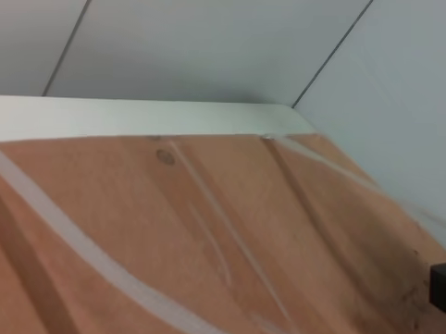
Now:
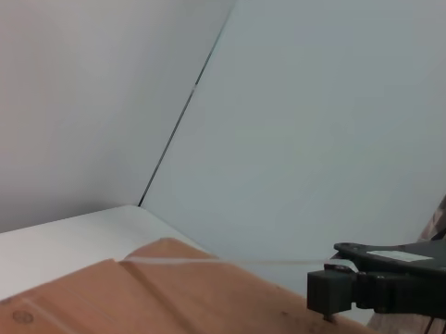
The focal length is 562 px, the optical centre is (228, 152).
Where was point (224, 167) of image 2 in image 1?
[391, 81]
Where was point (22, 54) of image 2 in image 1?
out of view
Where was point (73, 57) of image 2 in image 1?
out of view
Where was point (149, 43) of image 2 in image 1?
out of view
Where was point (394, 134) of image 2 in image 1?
out of view
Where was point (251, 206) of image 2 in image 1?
[412, 129]
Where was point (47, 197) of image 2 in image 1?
[210, 77]
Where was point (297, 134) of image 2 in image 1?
out of view
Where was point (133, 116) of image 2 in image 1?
[308, 9]
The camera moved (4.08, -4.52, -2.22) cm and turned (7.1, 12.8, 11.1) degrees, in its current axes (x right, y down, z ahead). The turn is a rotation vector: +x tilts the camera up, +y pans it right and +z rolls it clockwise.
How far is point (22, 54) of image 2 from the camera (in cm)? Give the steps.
In image 1: out of view, so can't triangulate
Depth by eye: about 60.8 cm
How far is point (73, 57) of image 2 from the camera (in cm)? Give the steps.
In image 1: out of view, so can't triangulate
Depth by eye: about 66.5 cm
